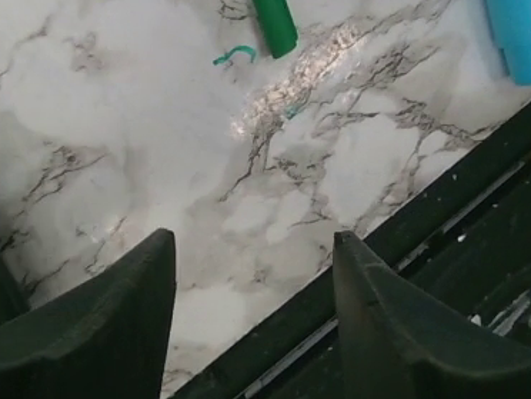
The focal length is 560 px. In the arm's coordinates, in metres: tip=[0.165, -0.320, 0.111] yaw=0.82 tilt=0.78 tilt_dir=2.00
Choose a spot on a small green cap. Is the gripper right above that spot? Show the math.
Small green cap: pixel (280, 33)
Where the gripper would land: (184, 179)
Error right in the picture ~ 0.040 m
Error up in the picture ~ 0.060 m
Picture right, in the arm's axes = (cos(yaw), sin(yaw)) = (cos(0.82), sin(0.82)) = (0.682, 0.731)
Picture up, in the arm's axes = (-sin(yaw), cos(yaw)) = (-0.731, 0.682)
Move = error right * picture right + error up * picture up = 0.040 * (0.682, 0.731) + 0.060 * (-0.731, 0.682) = (-0.017, 0.070) m
Goal = tip + move = (0.165, -0.320) + (-0.017, 0.070) = (0.148, -0.250) m
Distance to move = sqrt((-0.017)**2 + 0.070**2) = 0.072 m
Lined up (within 0.02 m)? 0.072 >= 0.02, so no
